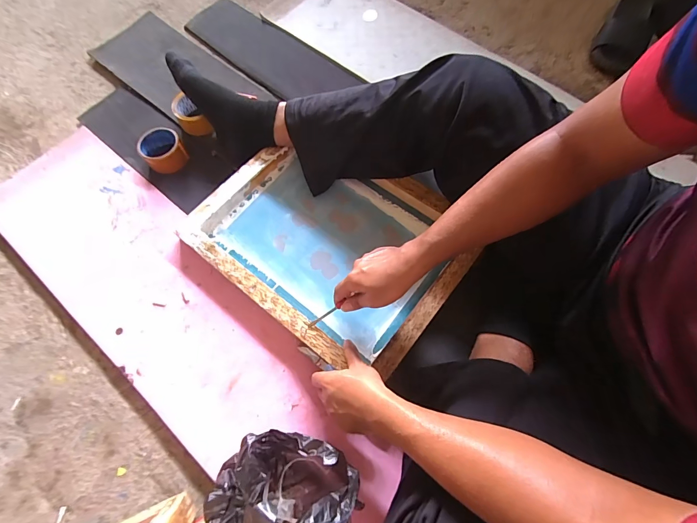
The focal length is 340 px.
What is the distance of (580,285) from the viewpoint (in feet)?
1.567

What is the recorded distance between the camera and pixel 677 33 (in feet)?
0.896

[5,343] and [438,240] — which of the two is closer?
[438,240]

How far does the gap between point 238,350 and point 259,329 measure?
1.88 inches

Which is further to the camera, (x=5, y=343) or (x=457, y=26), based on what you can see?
(x=457, y=26)

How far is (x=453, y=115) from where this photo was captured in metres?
0.511

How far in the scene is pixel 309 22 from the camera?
86.4 centimetres

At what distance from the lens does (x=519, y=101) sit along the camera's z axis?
0.491 meters

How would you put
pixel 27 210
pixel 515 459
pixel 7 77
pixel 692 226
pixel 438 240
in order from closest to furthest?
pixel 692 226, pixel 515 459, pixel 438 240, pixel 27 210, pixel 7 77

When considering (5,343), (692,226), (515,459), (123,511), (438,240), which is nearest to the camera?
(692,226)

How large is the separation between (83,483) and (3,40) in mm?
1083

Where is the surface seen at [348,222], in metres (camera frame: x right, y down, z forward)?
(0.000, -0.078, 0.667)

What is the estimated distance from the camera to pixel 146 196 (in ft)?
2.278

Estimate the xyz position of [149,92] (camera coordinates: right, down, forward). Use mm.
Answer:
(-468, -397, 799)

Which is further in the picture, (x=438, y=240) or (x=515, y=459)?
(x=438, y=240)

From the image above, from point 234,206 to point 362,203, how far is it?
25.6 centimetres

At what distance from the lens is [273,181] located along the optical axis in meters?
0.705

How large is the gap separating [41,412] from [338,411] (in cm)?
50.8

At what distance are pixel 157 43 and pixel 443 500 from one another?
1070 mm

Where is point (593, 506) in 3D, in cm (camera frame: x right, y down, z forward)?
(20.6, 20.6, 28.6)

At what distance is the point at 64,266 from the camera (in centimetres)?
64.7

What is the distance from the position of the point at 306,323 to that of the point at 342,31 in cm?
74.4

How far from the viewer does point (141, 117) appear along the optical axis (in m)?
0.787
